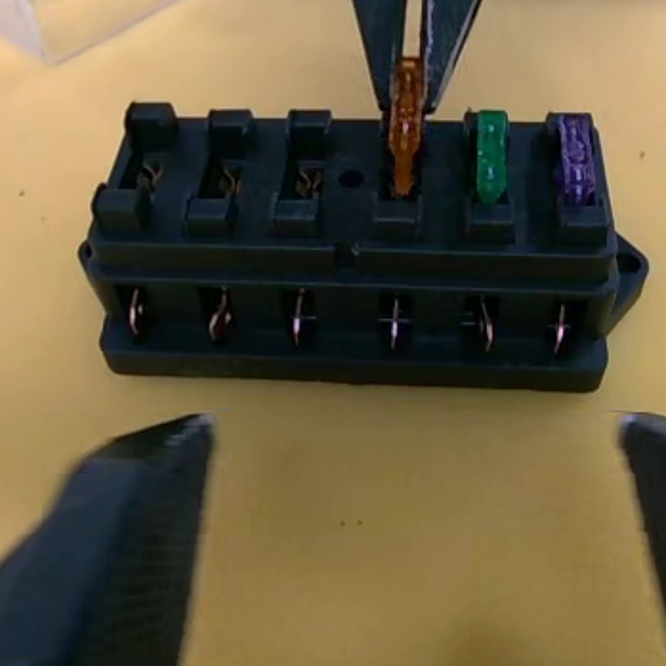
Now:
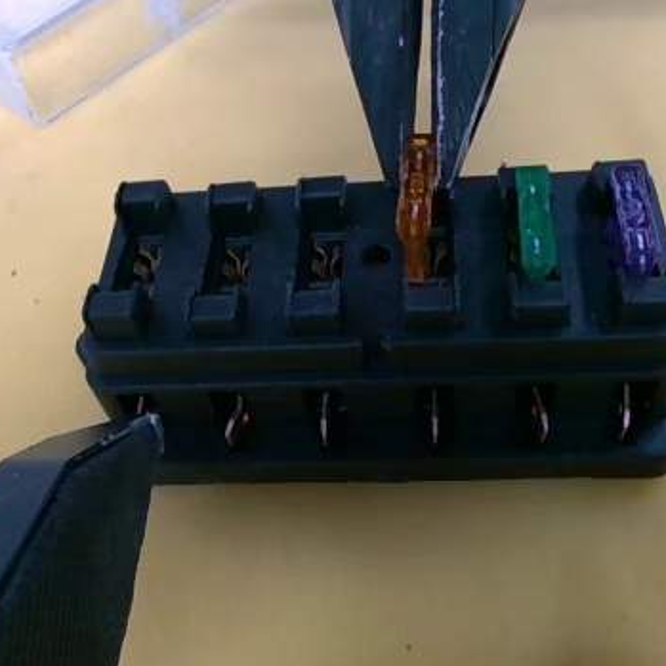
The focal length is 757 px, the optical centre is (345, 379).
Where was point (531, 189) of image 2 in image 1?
[490, 128]
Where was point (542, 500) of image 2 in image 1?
[485, 407]
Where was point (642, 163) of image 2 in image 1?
[588, 115]
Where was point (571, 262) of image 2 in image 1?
[521, 194]
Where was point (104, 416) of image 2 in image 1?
[102, 311]
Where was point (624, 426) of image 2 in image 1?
[558, 341]
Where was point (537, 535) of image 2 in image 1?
[477, 434]
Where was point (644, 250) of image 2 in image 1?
[580, 182]
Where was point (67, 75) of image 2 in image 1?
[80, 21]
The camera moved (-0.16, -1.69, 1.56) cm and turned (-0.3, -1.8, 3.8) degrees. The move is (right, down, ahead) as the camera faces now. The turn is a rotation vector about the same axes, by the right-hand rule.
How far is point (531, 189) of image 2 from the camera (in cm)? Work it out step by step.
Match in image 1: (490, 128)
Lens distortion: small
With the camera's turn undone = (490, 128) rotated by (0.3, 1.8, -3.8) degrees = (498, 112)
Disparity in y = 112 - 189 = -77 px
Pixels from centre = 112 - 379 = -267 px
Depth = (focal length * move down - pixels from centre * move ahead) / disparity = (757 * (-1.69) - (-267) * 1.56) / (-77) = (-1279.33 - (-416.52)) / (-77) = -862.81 / (-77) = 11.2 cm
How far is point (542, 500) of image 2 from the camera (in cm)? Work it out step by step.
Match in image 1: (485, 407)
Lens distortion: small
With the camera's turn undone = (485, 407) rotated by (0.3, 1.8, -3.8) degrees = (511, 393)
Disparity in y = 393 - 500 = -107 px
Pixels from centre = 393 - 379 = 14 px
Depth = (focal length * move down - pixels from centre * move ahead) / disparity = (757 * (-1.69) - 14 * 1.56) / (-107) = (-1279.33 - 21.84) / (-107) = -1301.17 / (-107) = 12.2 cm
